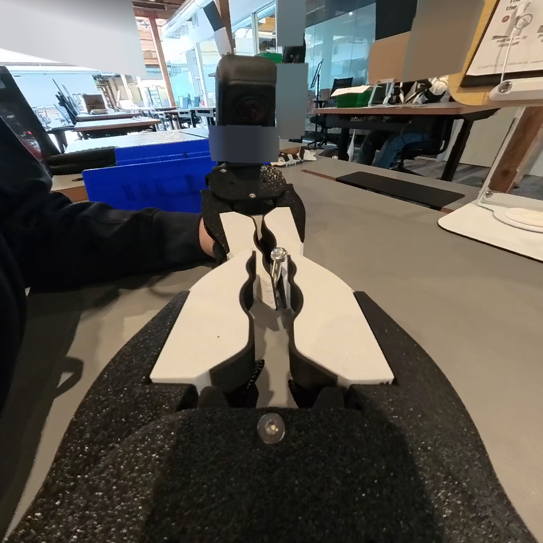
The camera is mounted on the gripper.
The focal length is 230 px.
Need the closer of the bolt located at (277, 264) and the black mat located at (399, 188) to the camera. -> The bolt is closest.
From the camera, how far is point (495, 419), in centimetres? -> Somewhere near 14.5 centimetres.
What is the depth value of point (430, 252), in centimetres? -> Approximately 29.6 centimetres.
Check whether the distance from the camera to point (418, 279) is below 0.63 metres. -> yes
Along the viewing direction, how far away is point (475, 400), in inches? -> 6.1 inches.
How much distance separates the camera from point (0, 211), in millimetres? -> 226 millimetres or so.
